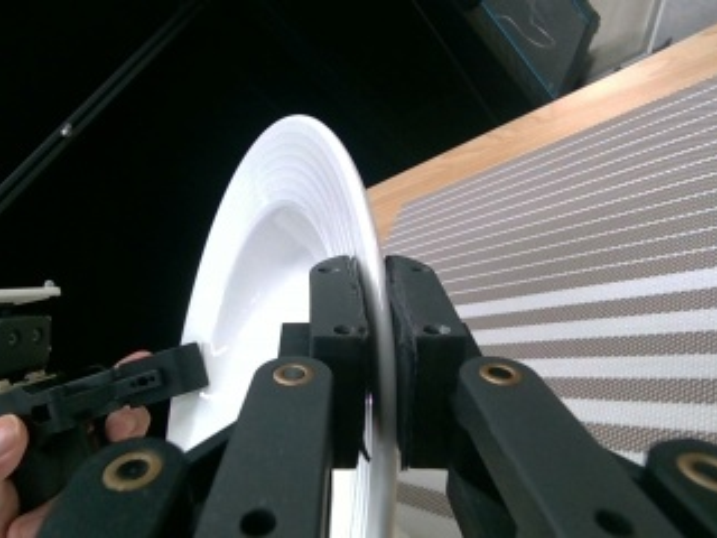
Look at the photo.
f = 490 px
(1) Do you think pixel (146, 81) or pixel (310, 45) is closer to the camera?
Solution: pixel (146, 81)
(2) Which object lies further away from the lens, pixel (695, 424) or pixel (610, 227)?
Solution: pixel (610, 227)
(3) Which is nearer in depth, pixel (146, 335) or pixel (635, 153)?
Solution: pixel (635, 153)
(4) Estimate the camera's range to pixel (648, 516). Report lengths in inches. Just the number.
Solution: 1.9
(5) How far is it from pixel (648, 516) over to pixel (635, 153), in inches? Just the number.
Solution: 12.5
